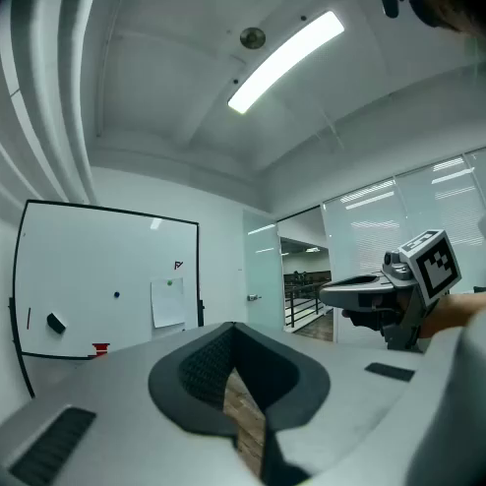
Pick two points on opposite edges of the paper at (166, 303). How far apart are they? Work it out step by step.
Actual span ≈ 21.6 cm
Endpoints: (150, 304), (184, 302)
Apparent span = sqrt((184 - 150)^2 + (304 - 302)^2) = 34 px
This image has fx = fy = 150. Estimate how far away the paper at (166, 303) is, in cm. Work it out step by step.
Distance = focal length * actual span / apparent span = 150 * 21.6 / 34 = 95.3 cm
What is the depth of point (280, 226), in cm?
295.2
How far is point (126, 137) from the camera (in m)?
1.533
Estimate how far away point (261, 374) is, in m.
0.071
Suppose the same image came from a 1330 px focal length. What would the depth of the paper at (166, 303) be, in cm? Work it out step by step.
Distance = focal length * actual span / apparent span = 1330 * 21.6 / 34 = 844.9 cm
